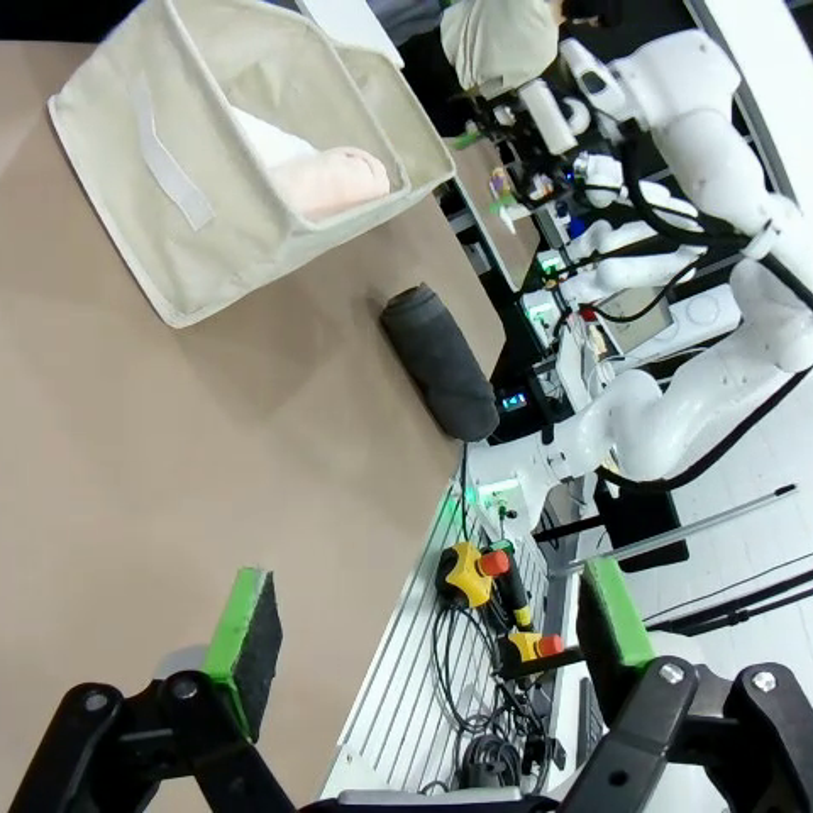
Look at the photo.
How wide does the hand have to open to take the dark grey towel located at (437, 359)? Roughly is fine. Around 80 millimetres, I'd say.
What is the real-world size of the dark grey towel located at (437, 359) at its longest? Roughly is fine. That's around 207 millimetres.
Along the viewing direction, how far away is the pale towel located at (322, 170)? Roughly is fine. Roughly 481 millimetres from the viewpoint.
